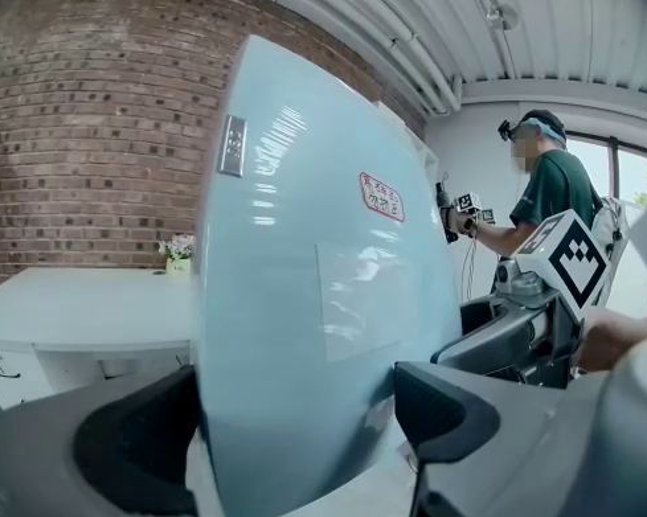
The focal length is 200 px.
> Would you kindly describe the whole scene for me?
In the foreground, grey gripper jaws with black pads are on either side of a large, shiny pale blue object bearing a red-bordered label. Behind it are a brick wall and a white table or cabinet with a small flower pot. On the right, a person in a dark green shirt and cap holds a device near a window, and a black-and-white patterned marker cube is in front of them.
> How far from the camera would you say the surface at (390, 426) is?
78mm.
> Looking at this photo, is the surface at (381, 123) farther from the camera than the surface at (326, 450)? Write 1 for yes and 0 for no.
1
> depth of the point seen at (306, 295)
66mm.
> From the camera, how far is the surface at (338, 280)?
76mm.
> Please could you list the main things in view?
Gripper jaws, light blue object, person, marker cube, flower pot, white furniture, brick wall, window, ceiling pipes.
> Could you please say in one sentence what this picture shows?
A gripper's two jaws are around a glossy light blue, panel-like object in a room with a brick wall, while a person in a cap stands to the right holding a device.
